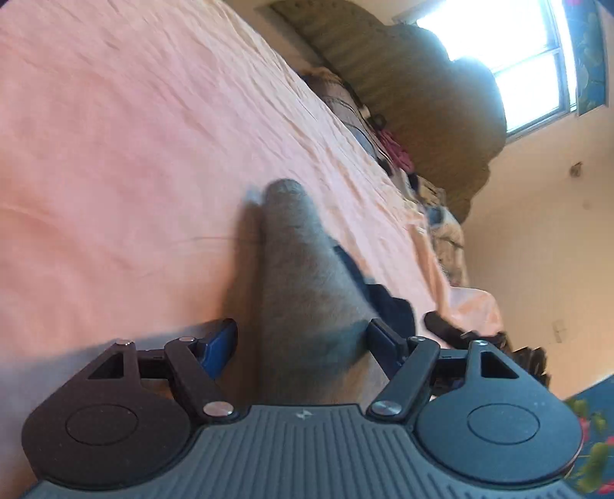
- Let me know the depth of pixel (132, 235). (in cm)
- 11.7 centimeters
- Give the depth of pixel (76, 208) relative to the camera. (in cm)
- 9.4 centimeters
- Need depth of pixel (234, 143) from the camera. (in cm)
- 21.8 centimeters
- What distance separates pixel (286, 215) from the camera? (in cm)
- 18.0 centimeters
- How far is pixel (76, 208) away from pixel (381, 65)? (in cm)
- 138.8 centimeters
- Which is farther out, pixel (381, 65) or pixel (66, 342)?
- pixel (381, 65)
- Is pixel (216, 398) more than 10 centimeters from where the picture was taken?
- no
